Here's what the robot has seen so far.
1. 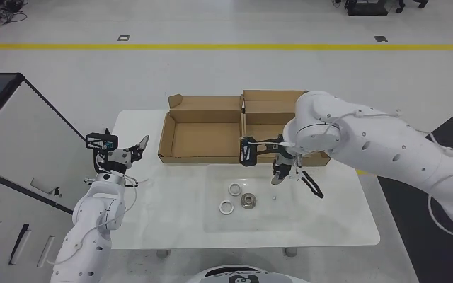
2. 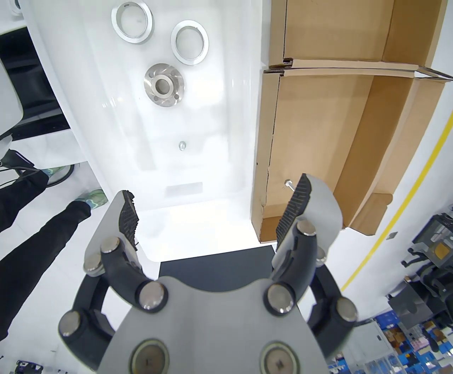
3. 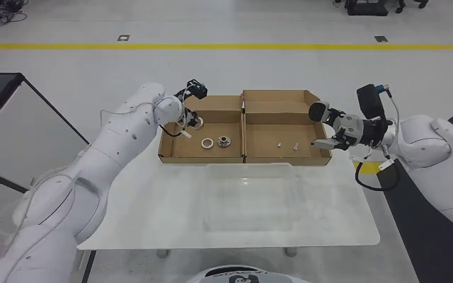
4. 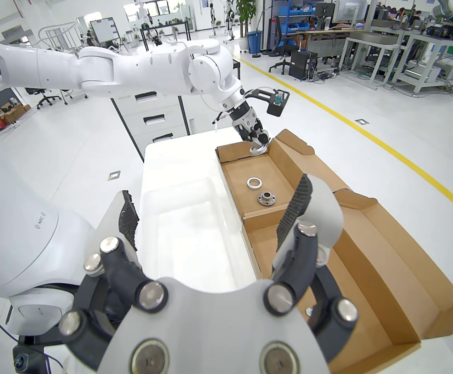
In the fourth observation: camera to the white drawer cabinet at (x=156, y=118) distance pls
106.6 cm or so.
